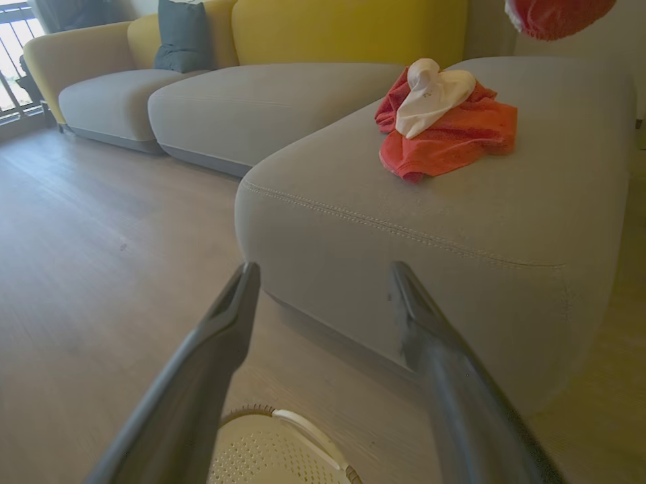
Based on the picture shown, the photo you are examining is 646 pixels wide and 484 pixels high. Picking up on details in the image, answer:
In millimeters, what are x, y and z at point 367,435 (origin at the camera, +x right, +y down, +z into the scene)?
(69, 306, 521)

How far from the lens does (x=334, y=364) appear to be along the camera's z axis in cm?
62.8

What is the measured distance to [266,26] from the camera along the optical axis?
4.671 ft

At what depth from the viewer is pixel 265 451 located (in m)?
0.458

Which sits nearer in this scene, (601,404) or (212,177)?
(601,404)

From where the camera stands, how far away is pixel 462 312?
362mm

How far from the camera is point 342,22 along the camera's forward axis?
3.861 feet

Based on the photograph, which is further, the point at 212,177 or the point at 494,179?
the point at 212,177

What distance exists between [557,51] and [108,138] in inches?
86.31

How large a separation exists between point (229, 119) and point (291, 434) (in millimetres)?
986

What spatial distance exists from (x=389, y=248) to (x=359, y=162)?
6.23 inches

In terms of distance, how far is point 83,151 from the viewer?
75.28 inches

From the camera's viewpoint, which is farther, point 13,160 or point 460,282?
point 13,160

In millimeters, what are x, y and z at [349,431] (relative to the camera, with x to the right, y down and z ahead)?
(43, 304, 531)

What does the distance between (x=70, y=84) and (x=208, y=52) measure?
1.110 metres

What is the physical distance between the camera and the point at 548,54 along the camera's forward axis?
123.3 centimetres

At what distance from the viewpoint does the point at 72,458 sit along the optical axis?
54.9 cm

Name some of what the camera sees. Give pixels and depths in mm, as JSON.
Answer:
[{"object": "crumpled red white-sleeved garment", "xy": [443, 128], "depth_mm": 455}]
